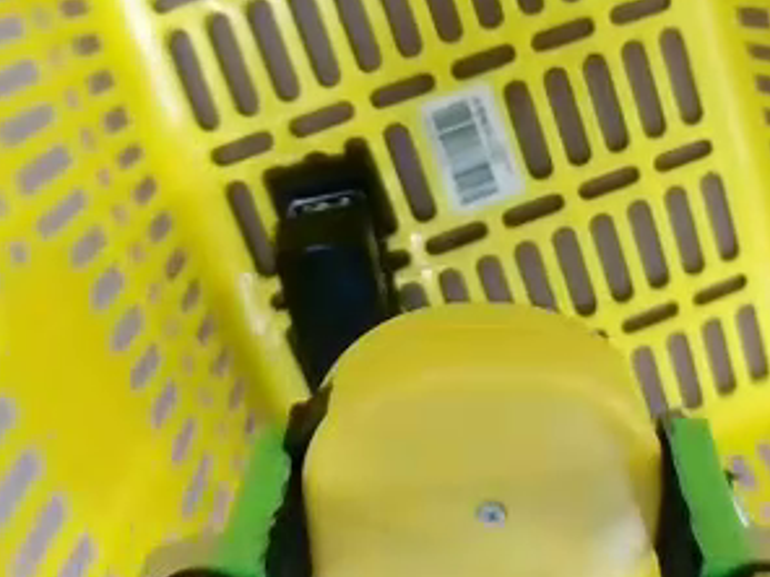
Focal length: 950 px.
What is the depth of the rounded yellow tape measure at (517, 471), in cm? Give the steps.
Physical size ≈ 5.1 cm
Opposite edges: (303, 471), (659, 471)
Apparent size = 659 - 303 = 356 px
Distance = focal length × physical size / apparent size = 950 × 5.1 / 356 = 13.6 cm
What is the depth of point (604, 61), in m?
0.29
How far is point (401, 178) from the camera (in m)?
0.29
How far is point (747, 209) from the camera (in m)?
0.30
